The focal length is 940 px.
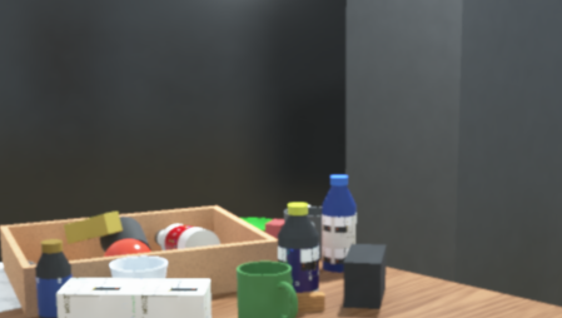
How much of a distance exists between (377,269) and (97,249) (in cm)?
55.8

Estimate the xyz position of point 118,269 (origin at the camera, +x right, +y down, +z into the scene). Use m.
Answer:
(-0.231, 0.157, 1.314)

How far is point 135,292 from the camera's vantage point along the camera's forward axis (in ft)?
4.06

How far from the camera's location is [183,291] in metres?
1.24

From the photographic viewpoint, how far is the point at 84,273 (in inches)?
53.78

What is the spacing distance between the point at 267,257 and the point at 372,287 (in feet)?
0.63

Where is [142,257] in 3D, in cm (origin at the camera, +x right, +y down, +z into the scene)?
(-20.7, 14.7, 138.5)

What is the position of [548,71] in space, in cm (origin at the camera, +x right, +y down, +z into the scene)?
(77.6, -25.0, 278.5)

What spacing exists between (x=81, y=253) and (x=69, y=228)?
106 millimetres

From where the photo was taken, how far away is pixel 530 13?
2.68 m

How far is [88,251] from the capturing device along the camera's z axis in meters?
1.66

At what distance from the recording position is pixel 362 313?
135.5cm

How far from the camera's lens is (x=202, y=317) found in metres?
1.23

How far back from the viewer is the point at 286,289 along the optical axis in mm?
1251

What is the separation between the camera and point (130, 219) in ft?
5.20
